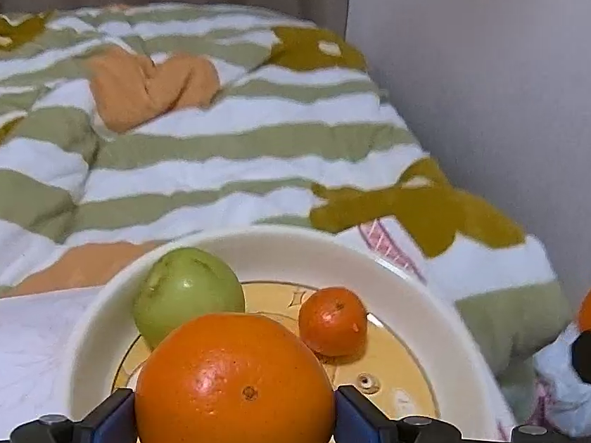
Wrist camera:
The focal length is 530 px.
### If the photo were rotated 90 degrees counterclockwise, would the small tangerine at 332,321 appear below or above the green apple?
above

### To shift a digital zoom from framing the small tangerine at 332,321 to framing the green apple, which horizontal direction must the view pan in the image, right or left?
left

